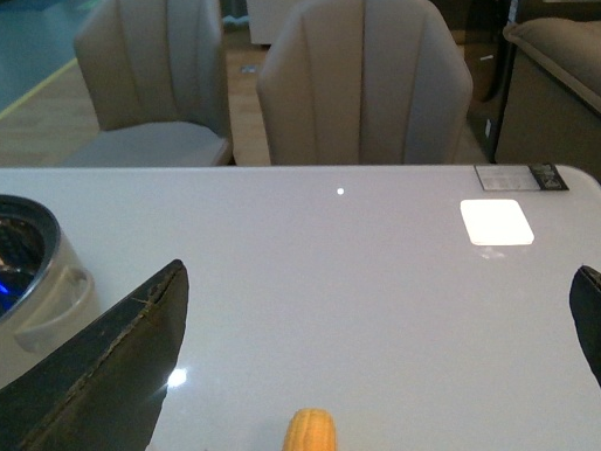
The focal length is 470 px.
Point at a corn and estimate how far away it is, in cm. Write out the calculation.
Pixel: (310, 432)
Edges: (288, 429), (334, 429)
Apparent span = 334 − 288 = 46 px
Real span ≈ 3.7 cm
Distance = focal length × real span ÷ apparent span = 470 × 3.7 ÷ 46 = 37.8 cm
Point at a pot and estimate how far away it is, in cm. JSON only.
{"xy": [29, 288], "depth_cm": 37.5}
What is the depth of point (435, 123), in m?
1.08
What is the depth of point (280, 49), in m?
1.02
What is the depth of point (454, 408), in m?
0.44
